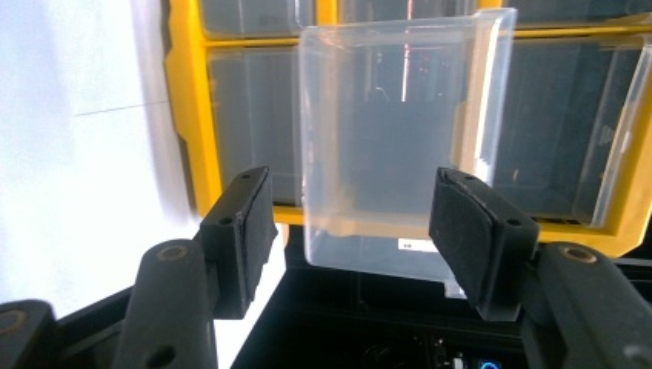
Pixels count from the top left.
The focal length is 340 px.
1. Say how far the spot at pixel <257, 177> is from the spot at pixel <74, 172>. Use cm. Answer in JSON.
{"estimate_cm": 13.2}
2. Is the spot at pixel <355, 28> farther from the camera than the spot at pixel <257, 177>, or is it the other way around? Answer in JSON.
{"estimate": "spot at pixel <355, 28>"}
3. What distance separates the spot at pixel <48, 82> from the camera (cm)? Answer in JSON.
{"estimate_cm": 15.5}
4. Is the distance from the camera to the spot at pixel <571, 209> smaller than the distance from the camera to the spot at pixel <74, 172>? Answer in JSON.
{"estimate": false}
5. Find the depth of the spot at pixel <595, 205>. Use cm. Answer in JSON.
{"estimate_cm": 21.2}
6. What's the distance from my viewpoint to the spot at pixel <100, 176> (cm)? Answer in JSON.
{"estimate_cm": 18.6}
